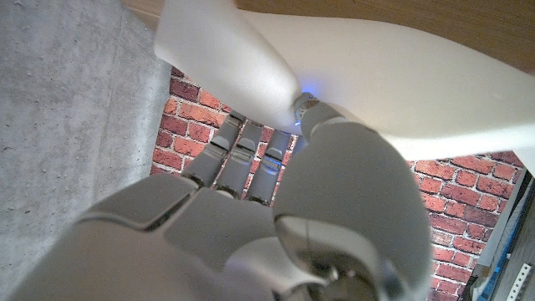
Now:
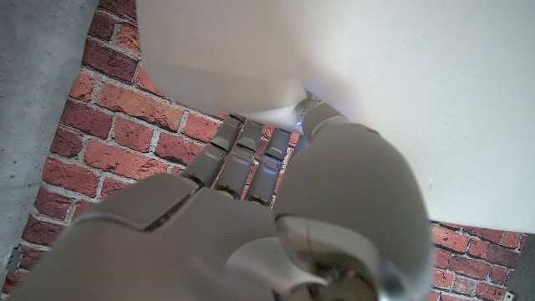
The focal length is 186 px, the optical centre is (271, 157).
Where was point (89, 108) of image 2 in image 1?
[175, 118]
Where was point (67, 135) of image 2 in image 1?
[164, 134]
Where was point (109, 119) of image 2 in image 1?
[185, 124]
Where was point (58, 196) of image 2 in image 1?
[162, 169]
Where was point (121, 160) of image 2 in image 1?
[193, 147]
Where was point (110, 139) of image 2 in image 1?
[187, 135]
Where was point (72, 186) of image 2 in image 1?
[168, 164]
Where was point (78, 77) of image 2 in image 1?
[168, 101]
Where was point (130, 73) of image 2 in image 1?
[195, 95]
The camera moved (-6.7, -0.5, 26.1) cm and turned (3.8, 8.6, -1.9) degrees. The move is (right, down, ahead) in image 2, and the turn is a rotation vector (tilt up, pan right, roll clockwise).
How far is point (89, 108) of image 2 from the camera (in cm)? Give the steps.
Same point in image 1: (175, 118)
Lens distortion: small
Corrected for the turn = (175, 118) rotated by (-3.8, -8.6, 1.9) degrees = (139, 124)
Parallax in x = 139 - 89 = 50 px
Pixels from centre = 139 - 271 = -132 px
Depth = (focal length * move right - pixels from centre * move ahead) / parallax = (186 * (-6.7) - (-132) * 26.1) / 50 = (-1246.2 - (-3445.2)) / 50 = 2199 / 50 = 44.0 cm
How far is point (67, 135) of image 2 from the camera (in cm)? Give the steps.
Same point in image 1: (164, 134)
Lens distortion: small
Corrected for the turn = (164, 134) rotated by (-3.8, -8.6, 1.9) degrees = (125, 140)
Parallax in x = 125 - 67 = 58 px
Pixels from centre = 125 - 271 = -146 px
Depth = (focal length * move right - pixels from centre * move ahead) / parallax = (186 * (-6.7) - (-146) * 26.1) / 58 = (-1246.2 - (-3810.6)) / 58 = 2564.4 / 58 = 44.2 cm
